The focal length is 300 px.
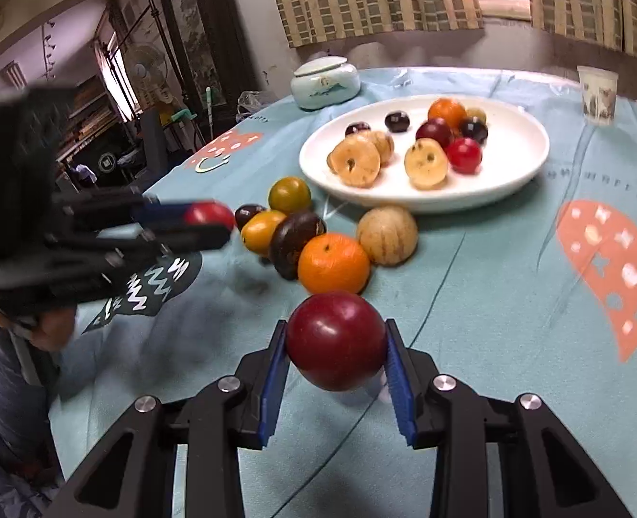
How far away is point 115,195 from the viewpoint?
0.531 ft

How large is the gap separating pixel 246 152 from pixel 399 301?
0.361m

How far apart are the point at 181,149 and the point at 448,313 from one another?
3.164 m

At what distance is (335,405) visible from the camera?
0.456 ft

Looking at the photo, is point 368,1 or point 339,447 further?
point 368,1

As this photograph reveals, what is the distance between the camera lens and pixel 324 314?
10.0 centimetres

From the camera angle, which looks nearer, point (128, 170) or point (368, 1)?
point (368, 1)

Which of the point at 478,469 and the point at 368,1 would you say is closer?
the point at 478,469

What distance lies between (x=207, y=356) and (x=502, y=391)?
0.180 meters

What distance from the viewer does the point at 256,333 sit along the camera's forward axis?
187 millimetres

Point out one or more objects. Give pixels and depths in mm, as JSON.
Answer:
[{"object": "dark red fruit", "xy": [336, 341], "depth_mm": 94}]

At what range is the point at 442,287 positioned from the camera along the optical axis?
168 millimetres

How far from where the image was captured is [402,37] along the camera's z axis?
89.1 centimetres

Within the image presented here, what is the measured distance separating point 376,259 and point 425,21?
1023 millimetres

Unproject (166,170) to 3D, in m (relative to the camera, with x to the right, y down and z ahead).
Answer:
(-1.139, -0.648, 1.902)

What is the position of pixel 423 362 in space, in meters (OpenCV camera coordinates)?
(0.034, 0.034, 0.087)

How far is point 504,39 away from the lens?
2.135ft

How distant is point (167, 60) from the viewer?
1.541 m
